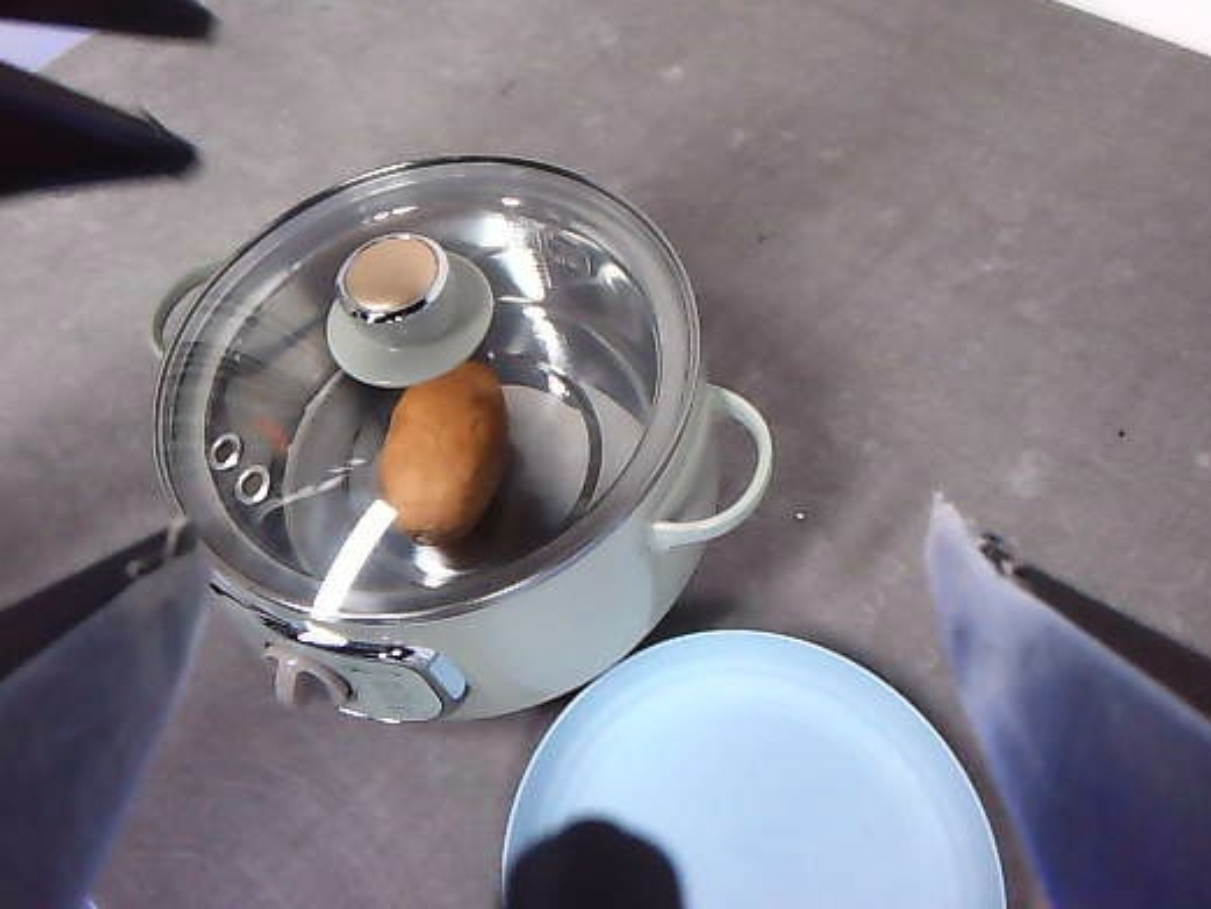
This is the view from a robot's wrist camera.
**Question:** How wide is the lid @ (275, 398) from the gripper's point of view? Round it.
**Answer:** 23 cm

